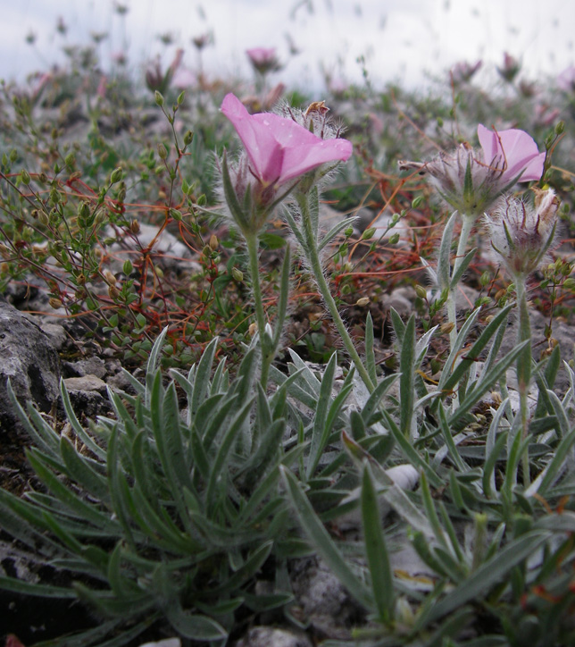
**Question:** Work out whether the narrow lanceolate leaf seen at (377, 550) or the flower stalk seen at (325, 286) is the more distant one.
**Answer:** the flower stalk

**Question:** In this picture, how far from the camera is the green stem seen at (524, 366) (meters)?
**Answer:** 0.237 m

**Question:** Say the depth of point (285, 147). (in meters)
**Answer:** 0.222 m

